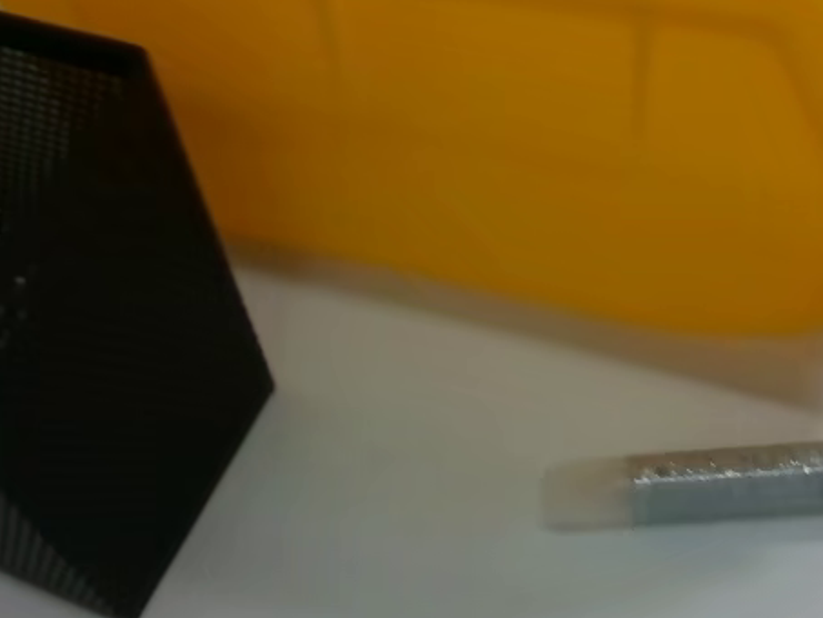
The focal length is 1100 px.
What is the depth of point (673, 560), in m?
0.247
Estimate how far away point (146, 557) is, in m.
0.252
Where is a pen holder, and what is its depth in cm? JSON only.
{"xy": [46, 411], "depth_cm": 20.2}
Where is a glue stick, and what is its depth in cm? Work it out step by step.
Pixel: (771, 482)
Edges: (753, 446), (759, 521)
Apparent span = sqrt((759 - 753)**2 + (521 - 446)**2) = 75 px
Real span ~ 1.7 cm
Distance from the camera = focal length * real span / apparent span = 1100 * 1.7 / 75 = 24.9 cm
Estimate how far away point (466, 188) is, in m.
0.252
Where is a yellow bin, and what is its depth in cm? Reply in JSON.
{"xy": [535, 137], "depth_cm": 22.8}
